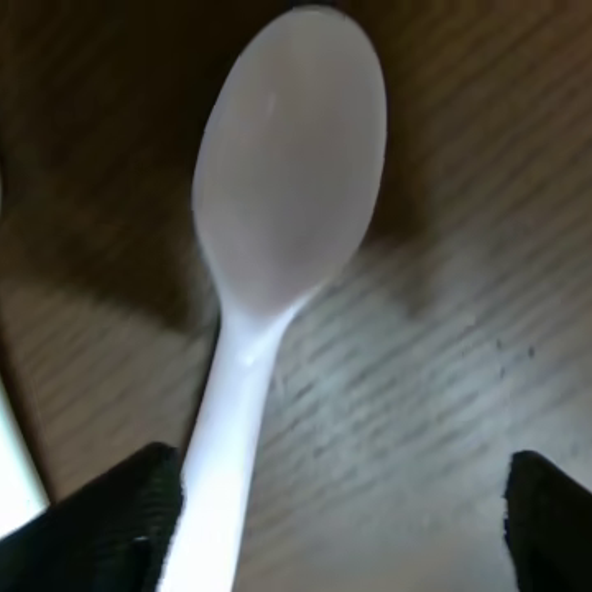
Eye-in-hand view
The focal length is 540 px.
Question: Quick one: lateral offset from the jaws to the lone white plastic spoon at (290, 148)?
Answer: left 0.4 inches

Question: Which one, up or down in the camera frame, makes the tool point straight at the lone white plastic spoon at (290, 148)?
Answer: up

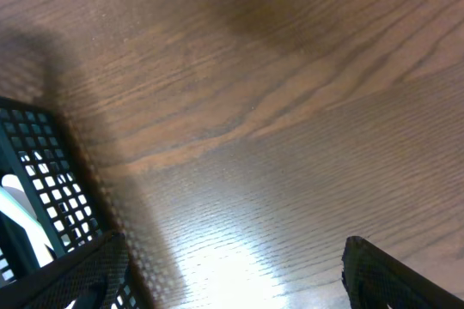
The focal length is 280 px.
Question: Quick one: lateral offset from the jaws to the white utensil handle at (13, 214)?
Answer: left 8.6 inches

